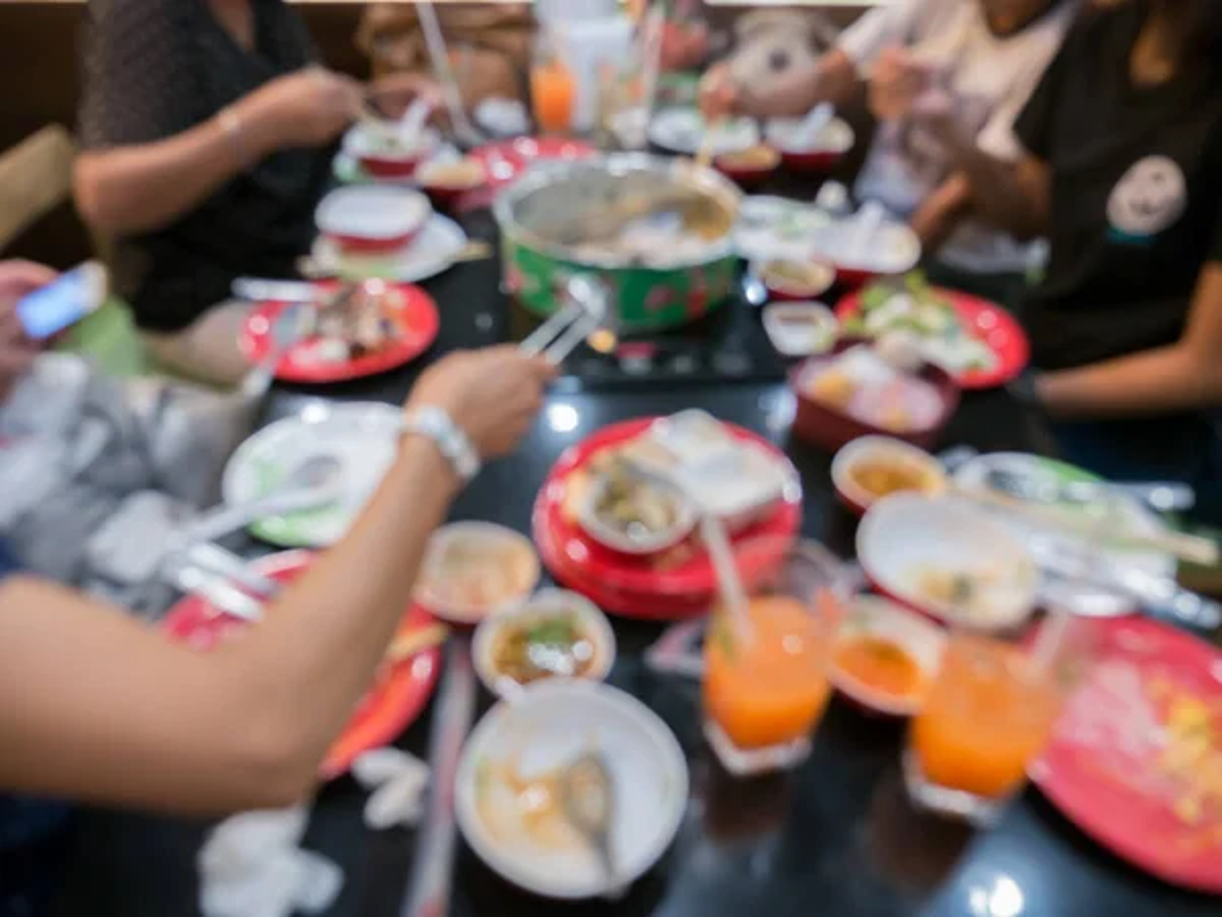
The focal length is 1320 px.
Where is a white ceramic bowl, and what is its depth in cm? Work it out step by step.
Pixel: (559, 744)
Edges: (457, 779), (687, 785)
Apparent span = √((687 − 457)² + (785 − 779)²) = 230 px
Real span ≈ 15.1 cm
Depth = focal length × real span ÷ apparent span = 1320 × 15.1 ÷ 230 = 86.7 cm
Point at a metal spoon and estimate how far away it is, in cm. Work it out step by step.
Pixel: (278, 502)
Edges: (184, 541), (341, 471)
Apparent span = √((341 − 184)² + (541 − 471)²) = 172 px
Real span ≈ 13.7 cm
Depth = focal length × real span ÷ apparent span = 1320 × 13.7 ÷ 172 = 105.1 cm
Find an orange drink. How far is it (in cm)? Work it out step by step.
Pixel: (980, 726)
Edges: (943, 810), (1015, 644)
Apparent span = √((1015 − 943)² + (810 − 644)²) = 181 px
Real span ≈ 11.7 cm
Depth = focal length × real span ÷ apparent span = 1320 × 11.7 ÷ 181 = 85.3 cm
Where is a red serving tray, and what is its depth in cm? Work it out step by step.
Pixel: (371, 708)
Edges: (188, 596), (418, 714)
Apparent span = √((418 − 188)² + (714 − 596)²) = 259 px
Real span ≈ 17.9 cm
Depth = focal length × real span ÷ apparent span = 1320 × 17.9 ÷ 259 = 91.2 cm
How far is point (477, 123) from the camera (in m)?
1.883
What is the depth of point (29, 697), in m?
0.680
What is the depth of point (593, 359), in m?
1.292
